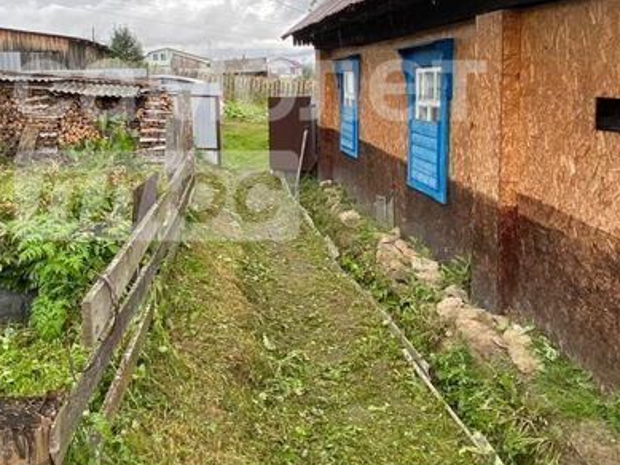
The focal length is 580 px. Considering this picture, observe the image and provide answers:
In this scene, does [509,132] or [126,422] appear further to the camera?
[509,132]

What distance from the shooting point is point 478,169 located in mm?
5182

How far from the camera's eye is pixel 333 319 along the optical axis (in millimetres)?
5295

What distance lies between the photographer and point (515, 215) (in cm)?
492

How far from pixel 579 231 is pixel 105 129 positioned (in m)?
9.89

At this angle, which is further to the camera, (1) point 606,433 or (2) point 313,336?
(2) point 313,336

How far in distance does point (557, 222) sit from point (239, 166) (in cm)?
876

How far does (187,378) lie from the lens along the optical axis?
140 inches

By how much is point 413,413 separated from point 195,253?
283 cm

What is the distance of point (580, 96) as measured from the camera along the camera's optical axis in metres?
4.05

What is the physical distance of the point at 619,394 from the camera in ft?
12.5

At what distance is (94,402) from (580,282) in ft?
10.4

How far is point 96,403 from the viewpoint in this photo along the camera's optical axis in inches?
110

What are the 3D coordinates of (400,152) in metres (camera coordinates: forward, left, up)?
(7.36, -1.07, 1.07)

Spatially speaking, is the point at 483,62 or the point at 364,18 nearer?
the point at 483,62

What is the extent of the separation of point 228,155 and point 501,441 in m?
11.0

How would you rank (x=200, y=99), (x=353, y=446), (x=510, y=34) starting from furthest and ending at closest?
(x=200, y=99), (x=510, y=34), (x=353, y=446)

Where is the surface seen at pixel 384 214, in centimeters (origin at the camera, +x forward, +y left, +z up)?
(805, -94, 32)

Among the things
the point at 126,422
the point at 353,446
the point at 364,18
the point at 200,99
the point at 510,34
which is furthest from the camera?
the point at 200,99

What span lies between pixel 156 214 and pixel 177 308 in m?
0.75

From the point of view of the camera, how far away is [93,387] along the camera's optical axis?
2.41 metres

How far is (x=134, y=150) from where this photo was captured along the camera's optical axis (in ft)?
34.4

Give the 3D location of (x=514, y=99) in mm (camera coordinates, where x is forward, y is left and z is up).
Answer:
(4711, -1572, 1097)
